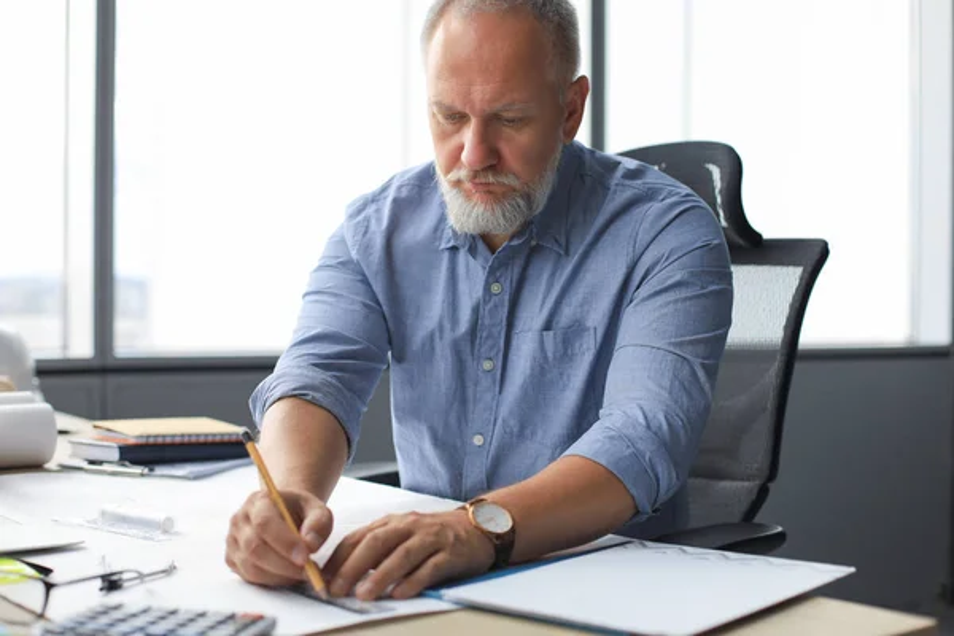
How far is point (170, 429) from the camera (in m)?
1.86
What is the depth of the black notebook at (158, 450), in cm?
179.1
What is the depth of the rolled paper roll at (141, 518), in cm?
129.6
